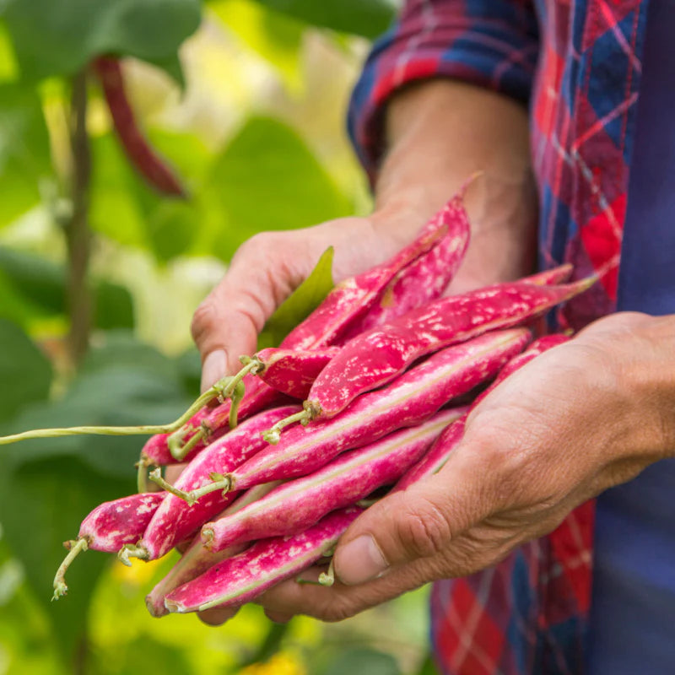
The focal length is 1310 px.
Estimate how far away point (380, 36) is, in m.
0.73
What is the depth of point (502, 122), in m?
0.69
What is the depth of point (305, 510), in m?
0.48
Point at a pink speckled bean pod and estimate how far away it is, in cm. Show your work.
Pixel: (383, 409)
Opposite edges: (231, 488), (527, 336)
Span in pixels = √((527 - 231)² + (488 - 336)²) = 333 px
Physical span ≈ 12.5 cm
Depth = focal length · physical span / span in pixels = 1310 · 12.5 / 333 = 49.2 cm
